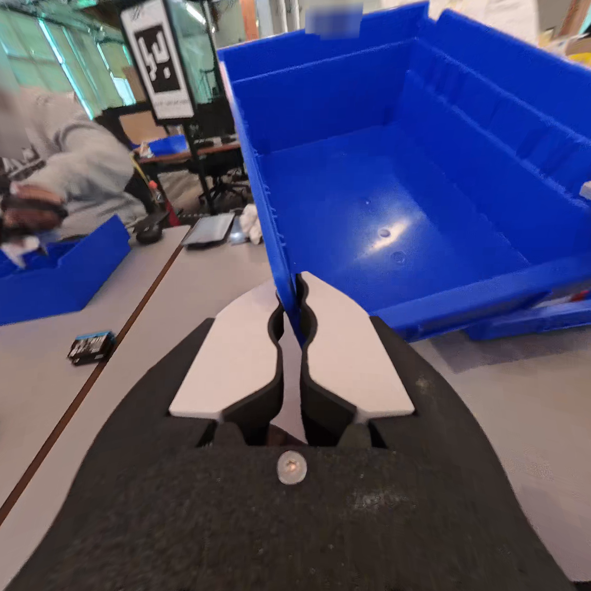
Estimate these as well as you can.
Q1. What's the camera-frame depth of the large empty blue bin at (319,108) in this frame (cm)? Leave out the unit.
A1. 28.4

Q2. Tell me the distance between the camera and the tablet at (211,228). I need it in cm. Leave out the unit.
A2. 68.4

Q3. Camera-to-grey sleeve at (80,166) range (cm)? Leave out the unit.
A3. 60.3

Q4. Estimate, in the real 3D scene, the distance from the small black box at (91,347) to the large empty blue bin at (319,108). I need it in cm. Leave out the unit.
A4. 46.5

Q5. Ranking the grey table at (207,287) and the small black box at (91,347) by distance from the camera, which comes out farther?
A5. grey table

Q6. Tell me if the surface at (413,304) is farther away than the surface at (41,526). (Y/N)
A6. N

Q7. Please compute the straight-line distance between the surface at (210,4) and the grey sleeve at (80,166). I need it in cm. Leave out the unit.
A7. 657.1

